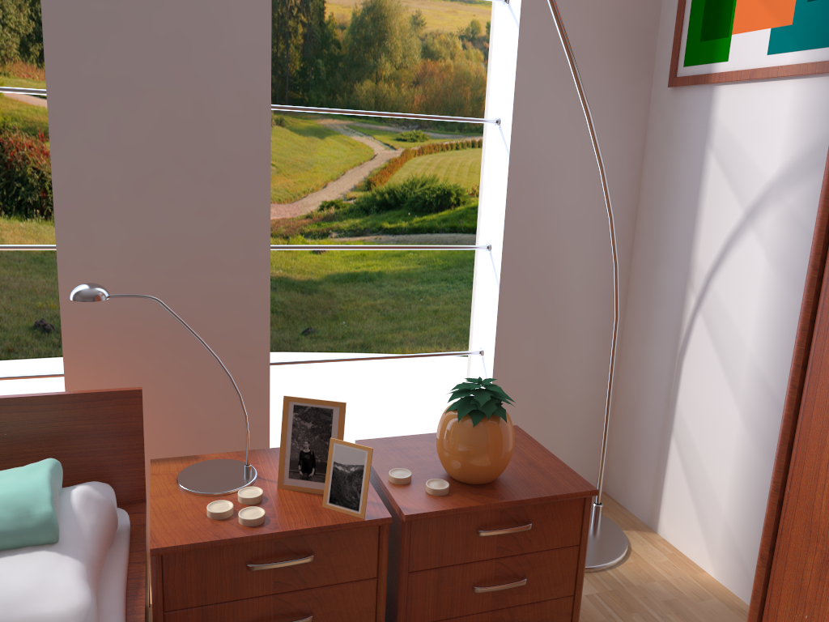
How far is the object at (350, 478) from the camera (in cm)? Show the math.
Endpoints: (352, 443), (344, 513)
Physical span ≈ 13.7 cm
Apparent span = √((352 - 344)² + (513 - 443)²) = 70 px
Focal length ≈ 720 px
Depth = focal length · physical span / apparent span = 720 · 13.7 / 70 = 140.9 cm
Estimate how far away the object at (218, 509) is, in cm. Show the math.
Endpoints: (206, 509), (233, 509)
Physical span ≈ 5.2 cm
Apparent span = 233 - 206 = 27 px
Depth = focal length · physical span / apparent span = 720 · 5.2 / 27 = 138.7 cm
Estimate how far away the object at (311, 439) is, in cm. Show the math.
Endpoints: (311, 399), (311, 493)
Physical span ≈ 19.2 cm
Apparent span = 493 - 399 = 94 px
Depth = focal length · physical span / apparent span = 720 · 19.2 / 94 = 147.1 cm
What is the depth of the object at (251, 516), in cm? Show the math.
Endpoints: (238, 516), (265, 516)
Physical span ≈ 5.1 cm
Apparent span = 265 - 238 = 27 px
Depth = focal length · physical span / apparent span = 720 · 5.1 / 27 = 136.0 cm
